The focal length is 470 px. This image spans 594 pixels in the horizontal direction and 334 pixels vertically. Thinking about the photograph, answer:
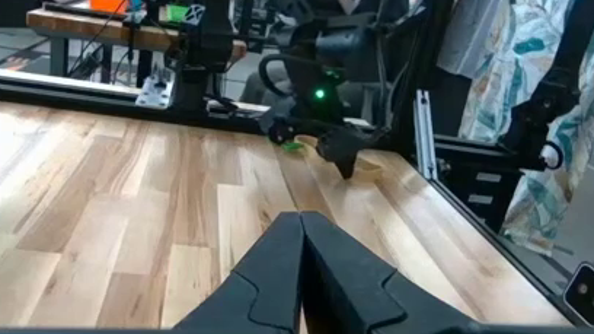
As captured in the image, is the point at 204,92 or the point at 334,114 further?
the point at 204,92

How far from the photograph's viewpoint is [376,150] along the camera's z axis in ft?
2.67

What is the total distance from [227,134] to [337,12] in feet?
0.89

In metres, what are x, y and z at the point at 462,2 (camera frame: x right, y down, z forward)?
(1.271, -1.276, 3.705)

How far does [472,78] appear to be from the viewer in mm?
3463

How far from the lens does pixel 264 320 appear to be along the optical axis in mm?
60

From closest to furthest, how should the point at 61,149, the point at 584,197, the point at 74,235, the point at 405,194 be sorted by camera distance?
the point at 74,235 → the point at 61,149 → the point at 405,194 → the point at 584,197

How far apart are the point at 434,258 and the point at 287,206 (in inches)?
6.61

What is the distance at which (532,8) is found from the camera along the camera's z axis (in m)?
2.92

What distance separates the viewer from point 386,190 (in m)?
0.65

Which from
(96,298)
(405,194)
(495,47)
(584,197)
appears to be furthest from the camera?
(495,47)

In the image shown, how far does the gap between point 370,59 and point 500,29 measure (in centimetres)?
306.0

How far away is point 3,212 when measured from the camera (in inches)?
16.33

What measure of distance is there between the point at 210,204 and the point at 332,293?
45.0 centimetres

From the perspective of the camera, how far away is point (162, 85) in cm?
83.9

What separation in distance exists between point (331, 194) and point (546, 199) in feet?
7.09

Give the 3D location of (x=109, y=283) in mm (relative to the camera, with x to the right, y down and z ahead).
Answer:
(-146, 91, 360)

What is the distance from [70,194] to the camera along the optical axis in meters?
0.47

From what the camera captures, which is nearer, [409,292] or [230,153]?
[409,292]

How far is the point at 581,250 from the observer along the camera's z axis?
2292 millimetres

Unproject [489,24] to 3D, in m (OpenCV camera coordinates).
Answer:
(1.323, -0.987, 3.320)

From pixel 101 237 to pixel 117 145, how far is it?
0.23m
